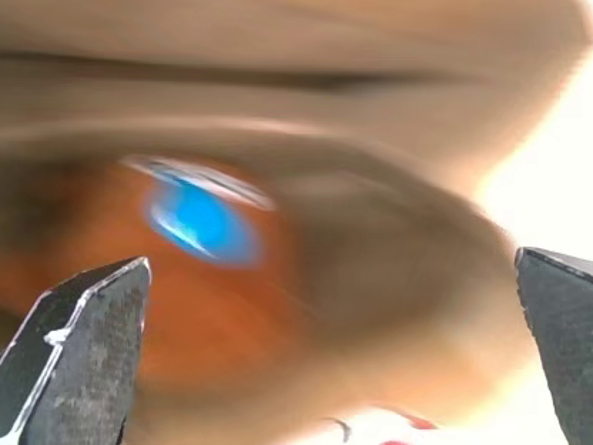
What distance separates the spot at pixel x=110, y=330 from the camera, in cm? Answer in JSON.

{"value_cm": 8.4}

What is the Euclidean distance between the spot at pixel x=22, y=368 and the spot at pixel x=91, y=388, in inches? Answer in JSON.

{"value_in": 0.4}

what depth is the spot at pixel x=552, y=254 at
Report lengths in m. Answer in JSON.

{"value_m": 0.096}

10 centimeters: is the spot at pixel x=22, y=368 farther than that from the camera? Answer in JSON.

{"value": false}

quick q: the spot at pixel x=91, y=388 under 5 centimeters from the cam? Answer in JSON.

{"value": false}

